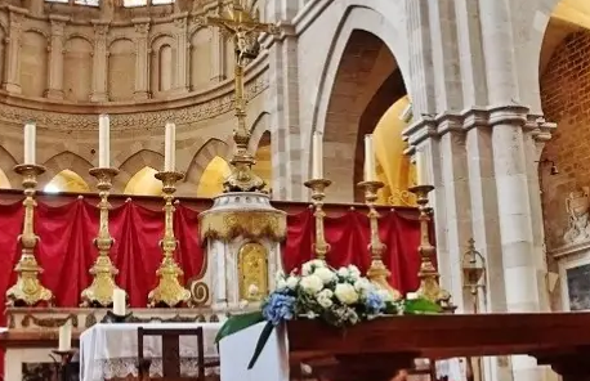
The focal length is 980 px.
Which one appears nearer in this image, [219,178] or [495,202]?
[495,202]

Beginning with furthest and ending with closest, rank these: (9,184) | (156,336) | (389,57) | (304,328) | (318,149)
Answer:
(9,184), (389,57), (318,149), (156,336), (304,328)

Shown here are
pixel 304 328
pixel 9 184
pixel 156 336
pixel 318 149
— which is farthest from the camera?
pixel 9 184

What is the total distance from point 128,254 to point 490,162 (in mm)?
4100

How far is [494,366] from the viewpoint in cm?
1054

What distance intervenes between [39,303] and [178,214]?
2727 mm

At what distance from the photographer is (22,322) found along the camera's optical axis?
841 centimetres

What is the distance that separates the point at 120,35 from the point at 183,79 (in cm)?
188

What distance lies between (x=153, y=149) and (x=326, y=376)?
54.4 feet

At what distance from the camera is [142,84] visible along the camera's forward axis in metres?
21.2

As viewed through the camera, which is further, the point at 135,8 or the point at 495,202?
the point at 135,8

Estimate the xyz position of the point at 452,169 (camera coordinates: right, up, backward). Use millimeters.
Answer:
(1784, 240, -11025)

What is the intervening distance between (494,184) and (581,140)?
584cm

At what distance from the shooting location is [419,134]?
1136 centimetres

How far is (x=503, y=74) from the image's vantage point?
11063 mm

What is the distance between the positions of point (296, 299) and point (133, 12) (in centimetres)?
1859

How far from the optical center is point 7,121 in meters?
20.3

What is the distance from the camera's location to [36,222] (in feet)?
34.9

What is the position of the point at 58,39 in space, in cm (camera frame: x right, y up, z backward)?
(-503, 324, -2130)

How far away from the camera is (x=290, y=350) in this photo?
4.05 meters

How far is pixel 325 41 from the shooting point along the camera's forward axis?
1562cm

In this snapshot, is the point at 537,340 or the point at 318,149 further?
the point at 318,149

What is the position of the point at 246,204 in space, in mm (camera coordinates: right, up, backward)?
(-409, -113, -8513)
